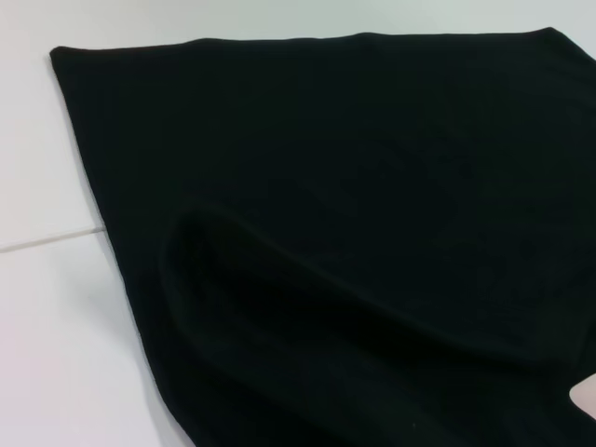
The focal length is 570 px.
Please determine how far apart the spot at 408,272 and the black shirt seen at 354,186 are. Answer in a sentence.

Going straight from the spot at 408,272 to the black shirt seen at 354,186 covers 2.9 inches.

Which is closer to the camera if you compare the spot at 162,309 and the spot at 408,272? Answer in a sentence.

Of the spot at 162,309 and the spot at 408,272, nearest the camera position is the spot at 162,309.

is the spot at 108,362 nearer to camera compared to the black shirt seen at 354,186
(yes/no)

Yes

Where along the depth axis is the spot at 87,388, counting from the camera? Answer in a sentence.

Seen from the camera, the spot at 87,388 lies at a depth of 9.4 inches.

